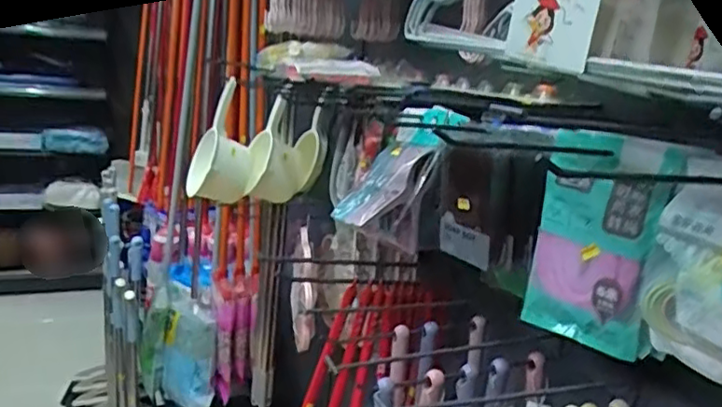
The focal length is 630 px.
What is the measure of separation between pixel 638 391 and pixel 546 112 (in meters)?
0.35

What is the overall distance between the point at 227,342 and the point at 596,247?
1346 mm

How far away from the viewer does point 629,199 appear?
0.63 metres

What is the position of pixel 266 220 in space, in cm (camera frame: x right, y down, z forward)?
(-24.0, 4.4, 159.5)

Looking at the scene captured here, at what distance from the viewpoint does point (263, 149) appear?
4.540ft

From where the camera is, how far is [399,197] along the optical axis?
0.82m

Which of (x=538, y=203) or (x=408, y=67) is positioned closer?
(x=538, y=203)

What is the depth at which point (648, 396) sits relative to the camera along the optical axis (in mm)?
718

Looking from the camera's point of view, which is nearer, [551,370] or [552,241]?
[552,241]

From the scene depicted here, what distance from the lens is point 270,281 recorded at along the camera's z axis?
1.54 m

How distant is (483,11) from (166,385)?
1.59 meters

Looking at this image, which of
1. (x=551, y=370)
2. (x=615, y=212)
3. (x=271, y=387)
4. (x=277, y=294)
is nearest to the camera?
(x=615, y=212)

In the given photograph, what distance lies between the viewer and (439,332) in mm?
902

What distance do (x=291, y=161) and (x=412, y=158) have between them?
2.279 feet

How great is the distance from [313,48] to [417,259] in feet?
1.38

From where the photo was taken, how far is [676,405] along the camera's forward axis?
714 millimetres

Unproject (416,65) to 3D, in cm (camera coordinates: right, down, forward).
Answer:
(9.7, -24.2, 110.4)

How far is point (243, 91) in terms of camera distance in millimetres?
1584

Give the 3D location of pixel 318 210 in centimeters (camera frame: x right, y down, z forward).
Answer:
(-9.9, 1.6, 146.1)

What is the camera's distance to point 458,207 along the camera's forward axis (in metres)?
0.75

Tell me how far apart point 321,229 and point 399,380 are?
737mm

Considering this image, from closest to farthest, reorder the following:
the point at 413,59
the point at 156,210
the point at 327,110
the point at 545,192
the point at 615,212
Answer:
the point at 615,212
the point at 545,192
the point at 413,59
the point at 327,110
the point at 156,210

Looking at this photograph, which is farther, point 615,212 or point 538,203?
point 538,203
